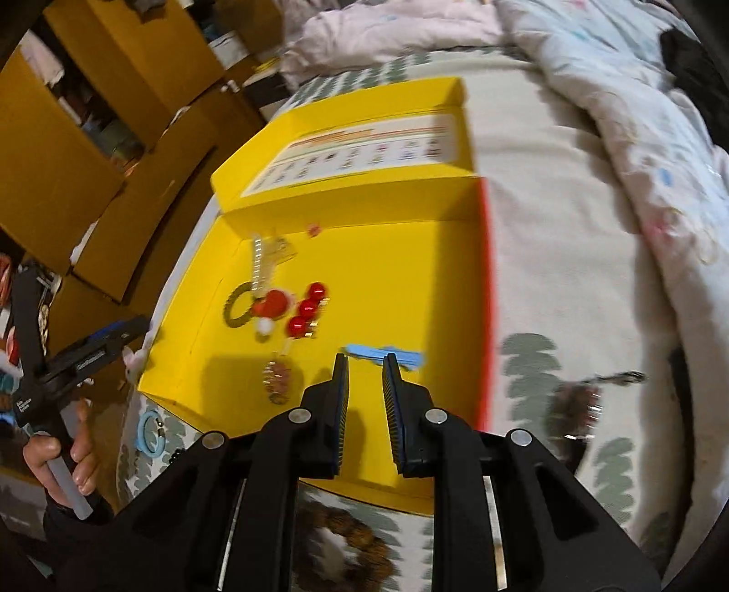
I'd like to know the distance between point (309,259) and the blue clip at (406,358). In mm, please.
162 millimeters
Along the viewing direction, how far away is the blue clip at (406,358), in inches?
7.7 inches
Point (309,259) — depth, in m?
0.304 meters
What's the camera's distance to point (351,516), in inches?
6.2 inches
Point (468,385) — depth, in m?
0.181 meters
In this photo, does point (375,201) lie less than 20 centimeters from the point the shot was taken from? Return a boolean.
false
